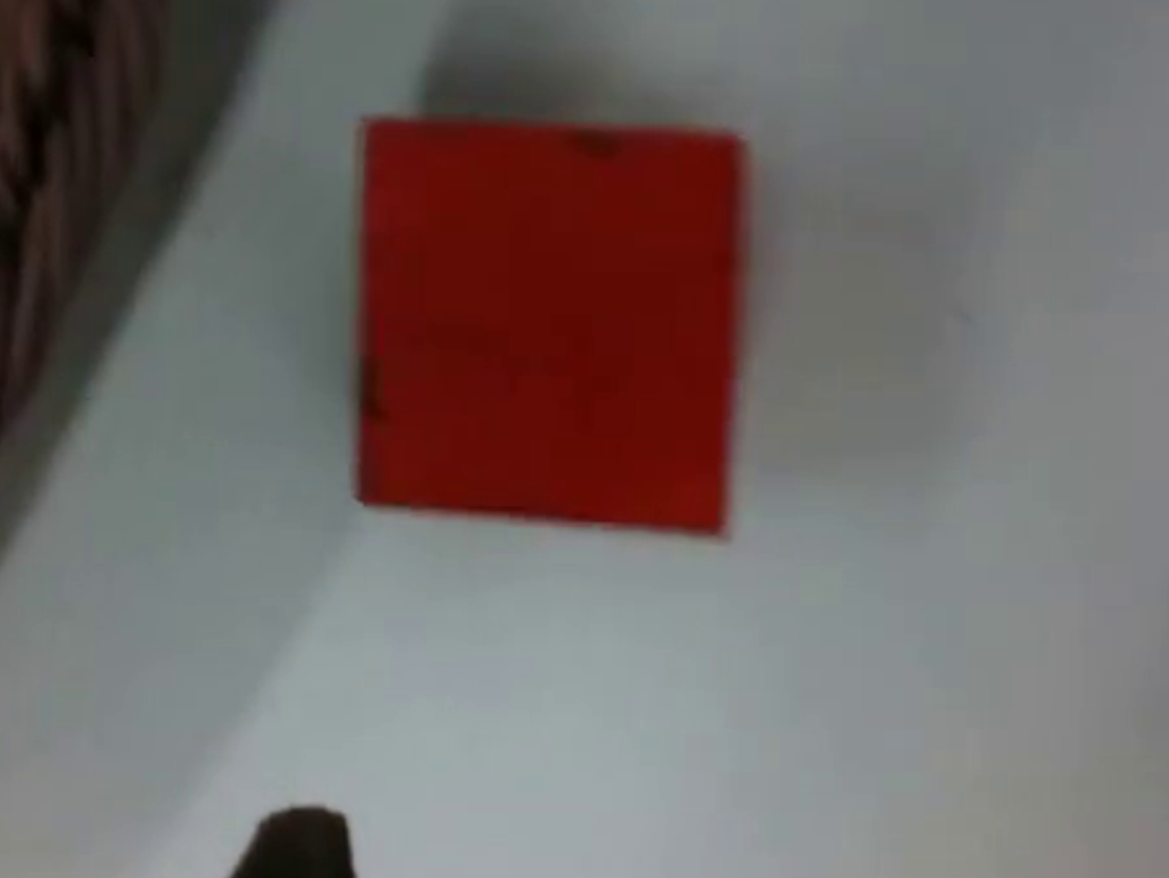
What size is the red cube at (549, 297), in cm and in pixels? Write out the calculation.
Real size ~ 4.8 cm
Endpoints: (539, 516), (557, 129)
Apparent size = sqrt((557 - 539)**2 + (516 - 129)**2) = 387 px
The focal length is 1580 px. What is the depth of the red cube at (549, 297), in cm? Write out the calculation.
Distance = focal length * real size / apparent size = 1580 * 4.8 / 387 = 19.6 cm
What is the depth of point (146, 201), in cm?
24.8
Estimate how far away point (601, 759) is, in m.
0.25
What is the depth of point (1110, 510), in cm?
23.7
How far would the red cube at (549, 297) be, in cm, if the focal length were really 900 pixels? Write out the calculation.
Distance = focal length * real size / apparent size = 900 * 4.8 / 387 = 11.2 cm
